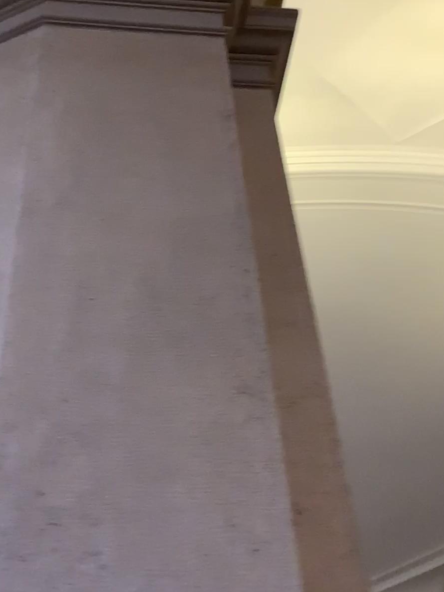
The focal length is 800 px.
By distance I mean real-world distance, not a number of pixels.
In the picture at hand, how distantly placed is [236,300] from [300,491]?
0.42 m

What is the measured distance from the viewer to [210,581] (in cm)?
136

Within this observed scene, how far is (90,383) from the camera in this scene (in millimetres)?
1570

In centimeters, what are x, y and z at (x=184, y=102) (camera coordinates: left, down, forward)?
(10, -54, 219)

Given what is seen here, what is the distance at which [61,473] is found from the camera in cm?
144

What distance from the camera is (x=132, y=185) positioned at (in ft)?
6.40

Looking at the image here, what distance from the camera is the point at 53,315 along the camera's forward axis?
5.45ft

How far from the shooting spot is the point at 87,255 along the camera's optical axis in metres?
1.78

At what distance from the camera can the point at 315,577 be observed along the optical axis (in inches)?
61.6

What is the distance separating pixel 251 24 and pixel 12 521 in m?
1.85

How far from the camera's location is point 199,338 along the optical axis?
167 centimetres

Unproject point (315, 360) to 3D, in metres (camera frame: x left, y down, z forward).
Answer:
(-0.22, 0.15, 1.93)

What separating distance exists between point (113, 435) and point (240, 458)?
0.79ft

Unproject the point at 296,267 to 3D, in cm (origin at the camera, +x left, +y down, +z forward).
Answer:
(-20, -8, 212)

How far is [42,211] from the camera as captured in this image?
185cm

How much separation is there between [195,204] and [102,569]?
0.91 metres
